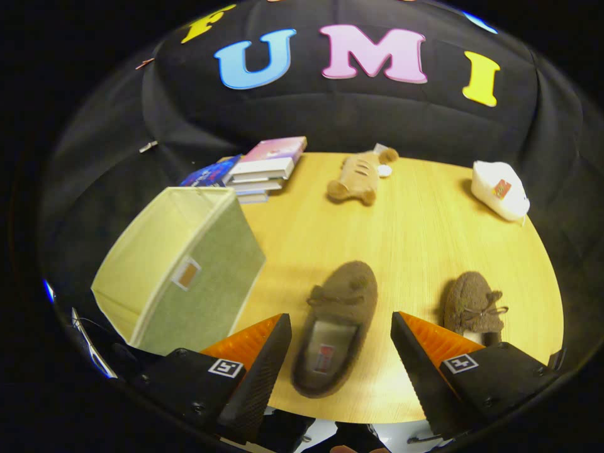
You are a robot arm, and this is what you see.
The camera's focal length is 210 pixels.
Work out how far the green storage box at (x=185, y=270) is from the camera's viewpoint. Use centimetres.
19.4

Tell me if the point at (x=468, y=314) is beyond 30 centimeters from the camera. Reply YES or NO.
NO

How far from the camera would you say the point at (x=450, y=348) is in centimetres?
6.6

